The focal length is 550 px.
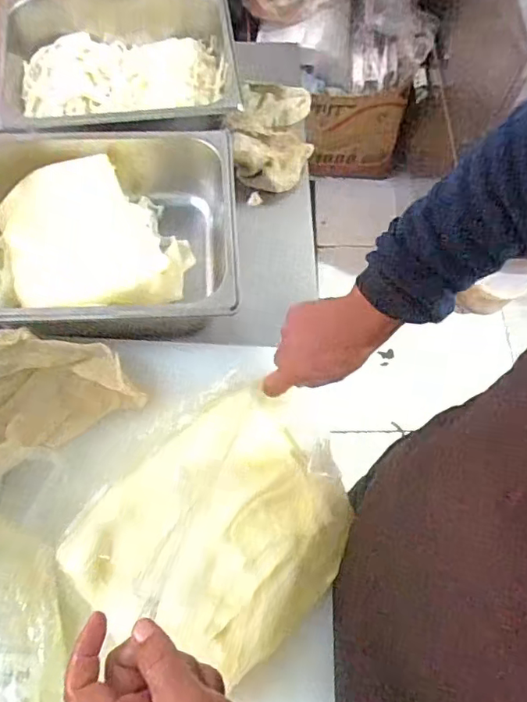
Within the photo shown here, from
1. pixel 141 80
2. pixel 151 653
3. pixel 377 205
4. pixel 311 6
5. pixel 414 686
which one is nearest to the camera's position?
pixel 151 653

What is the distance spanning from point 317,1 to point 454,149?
510mm

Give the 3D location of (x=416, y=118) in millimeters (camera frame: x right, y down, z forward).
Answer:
(396, -602, 1479)

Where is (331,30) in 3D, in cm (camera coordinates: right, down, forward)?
(17.0, -80.8, 144.1)

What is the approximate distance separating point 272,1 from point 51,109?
2.891 ft

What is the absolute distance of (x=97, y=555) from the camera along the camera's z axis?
494 millimetres

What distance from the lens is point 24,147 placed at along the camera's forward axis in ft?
2.30

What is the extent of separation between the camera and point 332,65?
4.988 ft

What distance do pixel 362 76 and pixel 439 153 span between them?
293mm

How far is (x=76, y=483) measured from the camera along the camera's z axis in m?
0.57

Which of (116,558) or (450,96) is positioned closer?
(116,558)

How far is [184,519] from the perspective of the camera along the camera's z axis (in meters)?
0.52

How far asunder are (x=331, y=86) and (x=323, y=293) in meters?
0.57

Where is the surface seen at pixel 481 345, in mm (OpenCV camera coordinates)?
(597, -12, 1536)

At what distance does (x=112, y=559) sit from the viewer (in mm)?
494

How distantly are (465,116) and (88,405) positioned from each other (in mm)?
1276

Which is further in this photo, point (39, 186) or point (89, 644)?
point (39, 186)

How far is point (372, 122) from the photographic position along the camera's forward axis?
1.49 m

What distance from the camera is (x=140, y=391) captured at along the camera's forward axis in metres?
0.62

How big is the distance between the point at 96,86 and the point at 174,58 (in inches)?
4.76

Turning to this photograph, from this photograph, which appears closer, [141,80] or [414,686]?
[414,686]

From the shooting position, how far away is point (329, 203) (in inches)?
65.48

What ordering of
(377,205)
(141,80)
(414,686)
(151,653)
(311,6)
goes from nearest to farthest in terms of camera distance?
(151,653), (414,686), (141,80), (311,6), (377,205)
